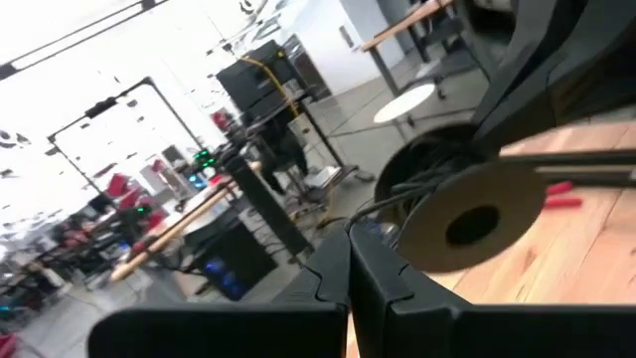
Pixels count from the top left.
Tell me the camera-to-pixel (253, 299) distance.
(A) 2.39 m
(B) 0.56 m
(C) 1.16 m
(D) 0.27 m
A
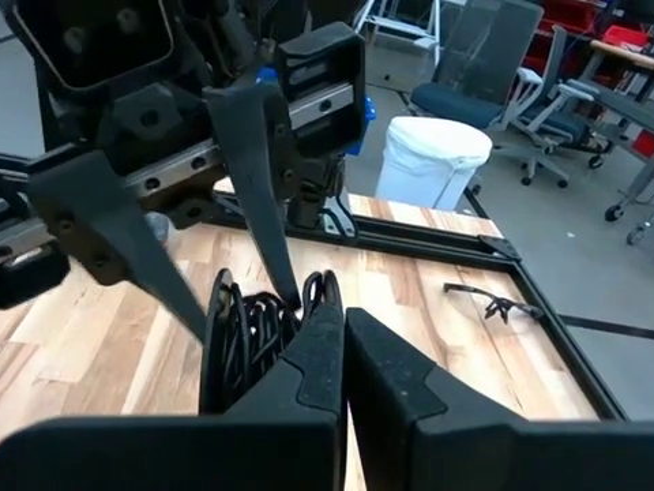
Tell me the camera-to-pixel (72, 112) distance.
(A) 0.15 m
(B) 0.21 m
A
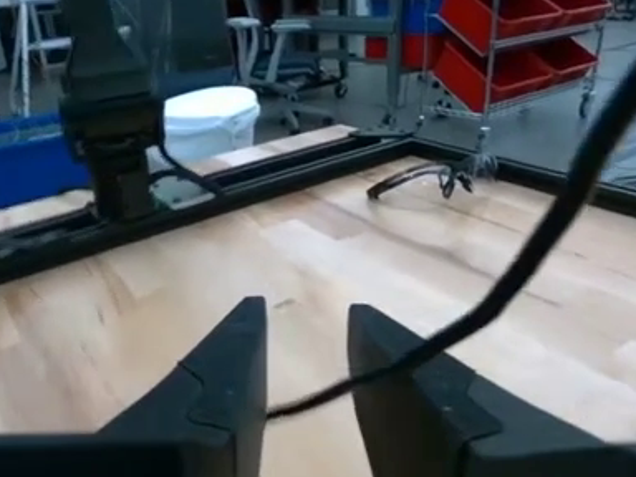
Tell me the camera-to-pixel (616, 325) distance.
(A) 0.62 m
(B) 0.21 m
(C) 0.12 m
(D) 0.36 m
D
